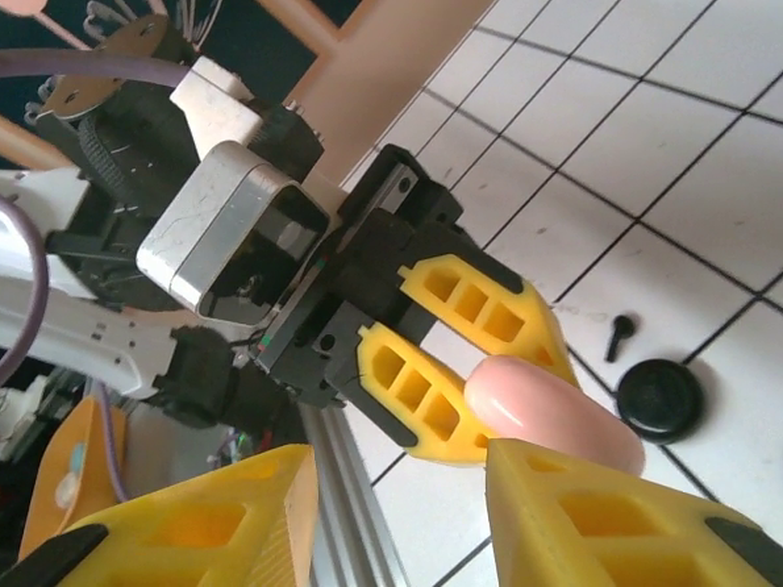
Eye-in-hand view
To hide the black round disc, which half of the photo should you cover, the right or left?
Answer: Right
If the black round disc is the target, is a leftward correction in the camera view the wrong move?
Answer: Yes
